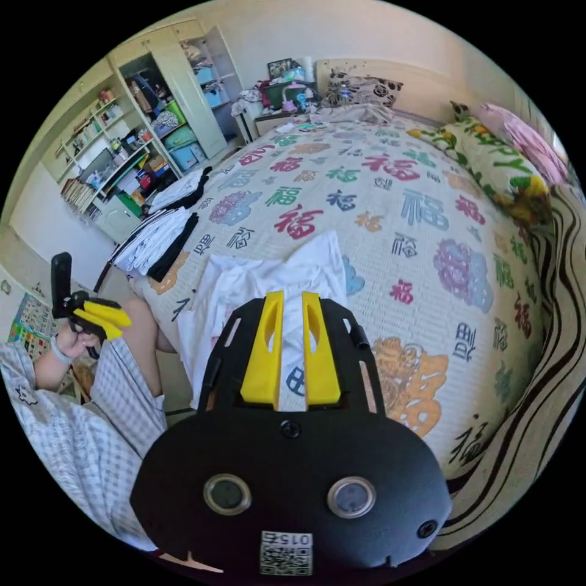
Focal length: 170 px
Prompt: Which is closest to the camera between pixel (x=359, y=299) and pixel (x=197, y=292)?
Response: pixel (x=359, y=299)

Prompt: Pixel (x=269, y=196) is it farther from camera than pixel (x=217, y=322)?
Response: yes

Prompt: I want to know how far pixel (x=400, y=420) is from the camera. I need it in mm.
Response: 211 millimeters

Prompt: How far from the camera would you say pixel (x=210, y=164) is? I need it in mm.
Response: 1909 millimeters

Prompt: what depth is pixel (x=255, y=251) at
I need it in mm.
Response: 421 millimeters

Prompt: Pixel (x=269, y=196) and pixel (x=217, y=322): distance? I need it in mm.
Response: 431 millimeters

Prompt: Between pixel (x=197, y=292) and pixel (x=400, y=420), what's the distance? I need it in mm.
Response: 526 millimeters

